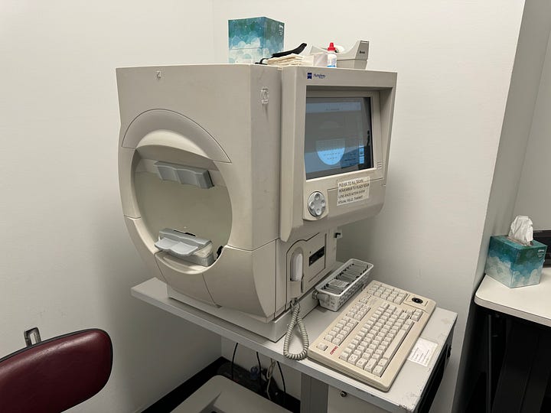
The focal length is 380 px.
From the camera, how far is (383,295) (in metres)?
1.17

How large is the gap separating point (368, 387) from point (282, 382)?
1122 mm

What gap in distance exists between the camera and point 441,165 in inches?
48.7

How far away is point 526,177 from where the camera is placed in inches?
59.7

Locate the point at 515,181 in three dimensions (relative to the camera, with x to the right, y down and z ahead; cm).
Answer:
(95, -10, 148)

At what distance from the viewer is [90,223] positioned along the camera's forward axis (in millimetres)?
1350

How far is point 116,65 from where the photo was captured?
1.32 m

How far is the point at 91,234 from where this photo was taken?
1.36 m

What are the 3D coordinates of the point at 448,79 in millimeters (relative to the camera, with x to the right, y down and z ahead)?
(535, -393, 1169)

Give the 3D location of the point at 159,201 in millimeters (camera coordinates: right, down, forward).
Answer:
(-326, -14, 1059)

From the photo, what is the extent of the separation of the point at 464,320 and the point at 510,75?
31.3 inches

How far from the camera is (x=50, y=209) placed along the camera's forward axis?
1233 mm

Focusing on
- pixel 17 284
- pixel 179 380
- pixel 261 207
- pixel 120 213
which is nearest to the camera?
pixel 261 207

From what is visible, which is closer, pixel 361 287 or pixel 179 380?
pixel 361 287

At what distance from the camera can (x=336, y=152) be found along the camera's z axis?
0.96 meters

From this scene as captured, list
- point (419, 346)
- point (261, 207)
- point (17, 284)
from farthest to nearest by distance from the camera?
point (17, 284), point (419, 346), point (261, 207)

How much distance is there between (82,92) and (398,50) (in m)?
1.05

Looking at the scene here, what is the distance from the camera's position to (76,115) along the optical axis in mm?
1242

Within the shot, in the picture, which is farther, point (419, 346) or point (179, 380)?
point (179, 380)

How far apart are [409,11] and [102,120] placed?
108 cm

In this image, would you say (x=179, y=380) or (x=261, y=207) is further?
(x=179, y=380)

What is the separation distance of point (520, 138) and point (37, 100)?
1.63 metres

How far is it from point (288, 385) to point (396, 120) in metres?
1.34
